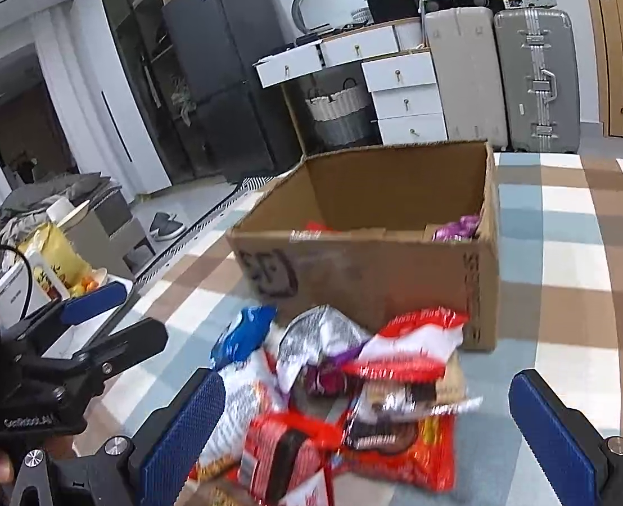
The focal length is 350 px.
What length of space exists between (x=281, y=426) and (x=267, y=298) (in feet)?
0.440

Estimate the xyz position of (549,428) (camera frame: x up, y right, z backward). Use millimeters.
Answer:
(-48, 63, -68)

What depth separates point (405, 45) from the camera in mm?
1574

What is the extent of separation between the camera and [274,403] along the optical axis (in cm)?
22.1

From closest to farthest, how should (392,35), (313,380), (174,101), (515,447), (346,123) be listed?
1. (515,447)
2. (313,380)
3. (392,35)
4. (346,123)
5. (174,101)

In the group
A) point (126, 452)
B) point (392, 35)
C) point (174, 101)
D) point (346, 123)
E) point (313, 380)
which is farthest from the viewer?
point (174, 101)

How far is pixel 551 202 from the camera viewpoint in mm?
360

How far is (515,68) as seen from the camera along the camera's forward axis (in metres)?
1.264

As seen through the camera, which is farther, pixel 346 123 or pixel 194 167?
pixel 194 167

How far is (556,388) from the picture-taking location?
0.184 metres

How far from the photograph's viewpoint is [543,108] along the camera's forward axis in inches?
50.94

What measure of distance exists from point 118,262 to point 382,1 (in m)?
1.882

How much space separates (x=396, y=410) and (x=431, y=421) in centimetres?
2.5

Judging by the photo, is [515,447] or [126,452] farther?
[515,447]

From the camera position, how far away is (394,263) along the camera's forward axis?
8.55 inches

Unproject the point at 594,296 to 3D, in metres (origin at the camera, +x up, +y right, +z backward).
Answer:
(-0.035, 0.246, -0.227)

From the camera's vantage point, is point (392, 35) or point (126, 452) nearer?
point (126, 452)

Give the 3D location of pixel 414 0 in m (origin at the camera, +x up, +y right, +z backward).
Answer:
(1.363, 0.475, -1.416)

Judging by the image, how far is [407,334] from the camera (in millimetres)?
202

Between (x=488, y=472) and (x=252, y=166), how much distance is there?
257.2 cm

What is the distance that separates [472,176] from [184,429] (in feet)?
1.103

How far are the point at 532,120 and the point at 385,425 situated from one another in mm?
1750

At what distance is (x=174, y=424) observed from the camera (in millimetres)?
80
